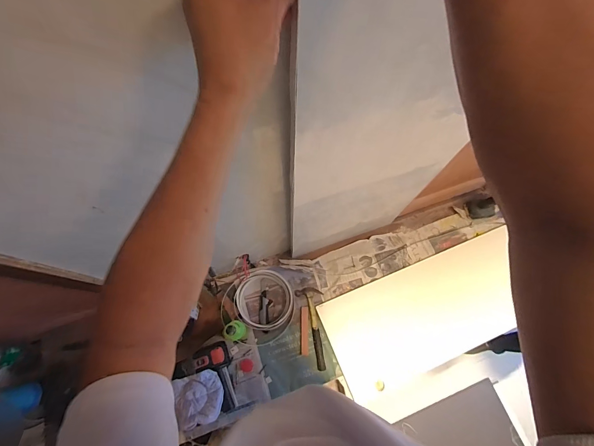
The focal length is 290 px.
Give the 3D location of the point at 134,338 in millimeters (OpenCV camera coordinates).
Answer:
(-142, 101, 249)

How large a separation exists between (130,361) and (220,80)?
0.249 m

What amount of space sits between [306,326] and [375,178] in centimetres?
62.8

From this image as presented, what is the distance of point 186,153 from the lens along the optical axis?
0.240m

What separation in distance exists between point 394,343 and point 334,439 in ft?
2.895

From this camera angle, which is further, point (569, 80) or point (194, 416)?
point (194, 416)

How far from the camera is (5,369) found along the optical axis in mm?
914

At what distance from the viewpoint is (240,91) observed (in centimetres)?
22.7

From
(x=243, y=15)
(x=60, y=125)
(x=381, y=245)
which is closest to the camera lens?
(x=243, y=15)

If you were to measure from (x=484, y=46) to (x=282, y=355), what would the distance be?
3.316 feet

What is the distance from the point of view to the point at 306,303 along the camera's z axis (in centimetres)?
104.8

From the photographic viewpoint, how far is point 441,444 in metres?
1.263

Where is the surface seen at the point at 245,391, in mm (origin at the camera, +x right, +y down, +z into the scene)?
(-170, 555, 939)

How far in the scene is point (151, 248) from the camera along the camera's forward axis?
9.66 inches

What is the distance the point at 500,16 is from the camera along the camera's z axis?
0.148 metres

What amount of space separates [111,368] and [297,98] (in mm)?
340

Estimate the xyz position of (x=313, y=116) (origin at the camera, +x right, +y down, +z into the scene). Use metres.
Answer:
(0.023, -0.146, 0.395)

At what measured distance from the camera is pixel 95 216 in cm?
48.2

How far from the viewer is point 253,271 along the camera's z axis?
109.3 centimetres

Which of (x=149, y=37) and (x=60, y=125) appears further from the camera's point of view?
(x=60, y=125)

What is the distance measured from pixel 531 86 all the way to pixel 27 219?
647 millimetres

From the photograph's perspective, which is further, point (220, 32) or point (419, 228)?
point (419, 228)

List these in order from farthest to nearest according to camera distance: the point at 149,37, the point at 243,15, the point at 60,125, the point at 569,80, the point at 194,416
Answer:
the point at 194,416 > the point at 60,125 > the point at 149,37 > the point at 243,15 > the point at 569,80
